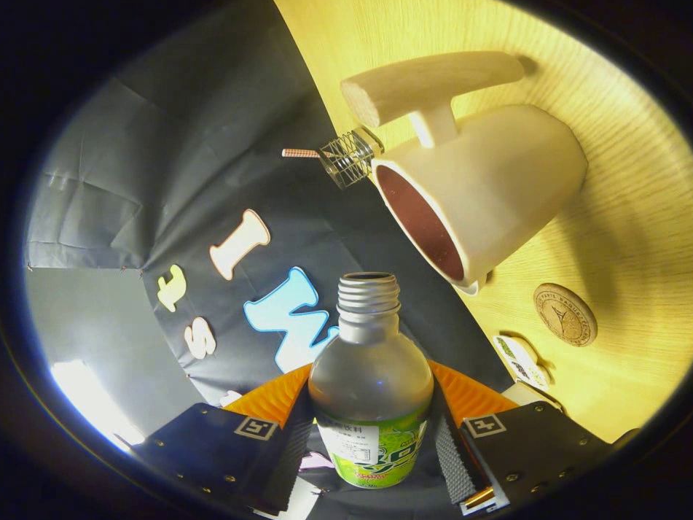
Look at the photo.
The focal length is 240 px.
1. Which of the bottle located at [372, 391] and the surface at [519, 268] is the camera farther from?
The surface at [519, 268].
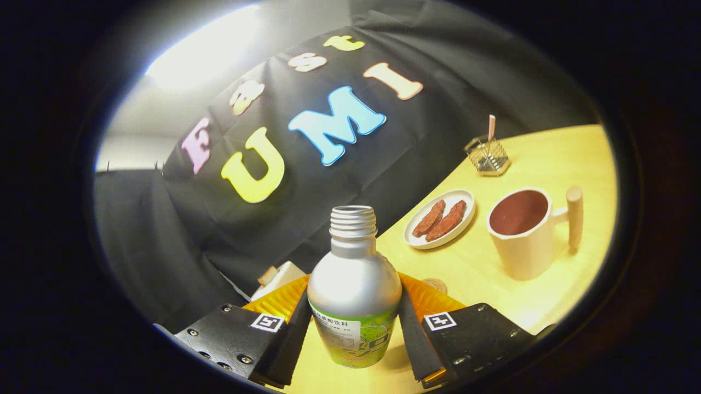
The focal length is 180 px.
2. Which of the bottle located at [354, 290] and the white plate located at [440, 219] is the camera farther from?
The white plate.
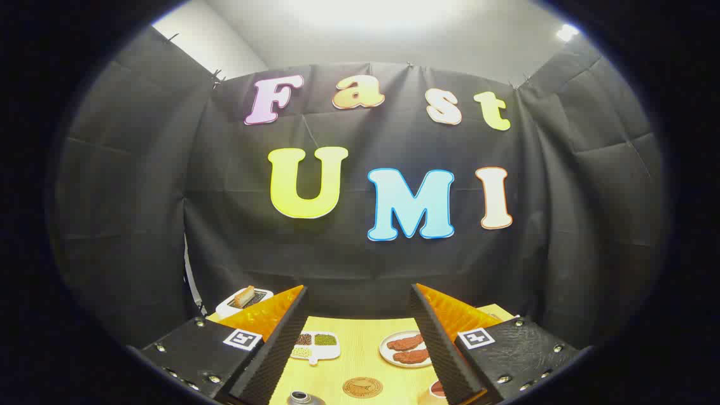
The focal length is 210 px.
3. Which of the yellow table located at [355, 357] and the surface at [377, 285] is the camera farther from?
The surface at [377, 285].
